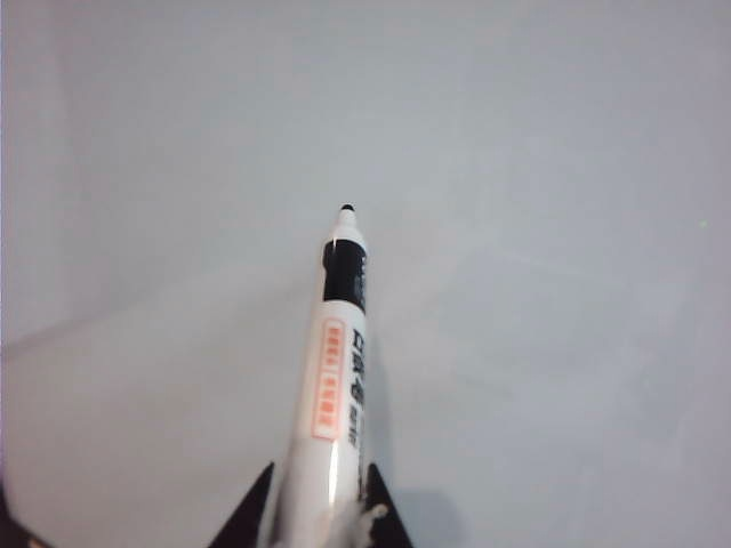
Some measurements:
The marker pen at (337, 378) — depth in cm? Reply in plain English.

The camera is separated from the marker pen at (337, 378) by 11 cm.

What is the distance between the marker pen at (337, 378) and the surface at (436, 498), measured point to point in cm? Reply in plain English.

The surface at (436, 498) lies at a distance from the marker pen at (337, 378) of about 29 cm.

Which has more distance from the camera: the surface at (436, 498) or the surface at (9, 504)? Reply in plain English.

From the camera's viewpoint, the farther of the surface at (9, 504) and the surface at (436, 498) is the surface at (9, 504).

The surface at (177, 381): how much farther than the surface at (344, 353) in cm? Reply in plain English.

Subtracting the depth of the surface at (344, 353) from that of the surface at (177, 381) gives 34 cm.

